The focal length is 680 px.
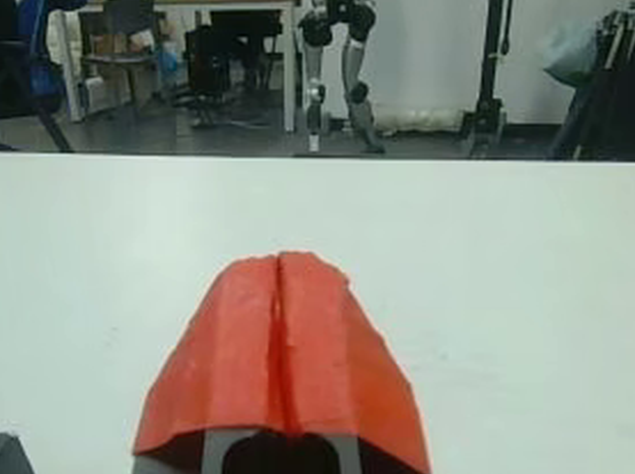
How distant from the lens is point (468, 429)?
287 millimetres

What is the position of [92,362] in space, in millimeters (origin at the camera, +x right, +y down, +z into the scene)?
(-115, 64, 338)

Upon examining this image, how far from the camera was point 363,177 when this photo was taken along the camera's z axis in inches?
24.15

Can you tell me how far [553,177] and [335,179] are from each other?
0.182 m

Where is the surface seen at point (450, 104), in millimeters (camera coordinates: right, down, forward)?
(584, -577, 3196)

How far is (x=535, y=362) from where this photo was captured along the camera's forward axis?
1.104ft

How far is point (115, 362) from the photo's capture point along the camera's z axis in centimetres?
33.7

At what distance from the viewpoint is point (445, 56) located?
3.130m

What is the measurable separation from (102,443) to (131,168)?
41.2 centimetres

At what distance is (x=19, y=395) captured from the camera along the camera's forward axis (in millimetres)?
312

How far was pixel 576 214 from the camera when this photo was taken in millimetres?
523

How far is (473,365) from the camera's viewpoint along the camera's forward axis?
1.096 ft

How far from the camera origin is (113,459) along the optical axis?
0.881 ft

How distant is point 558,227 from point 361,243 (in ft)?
0.463

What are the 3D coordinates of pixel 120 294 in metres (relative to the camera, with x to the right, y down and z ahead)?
(-0.120, 0.035, 0.410)
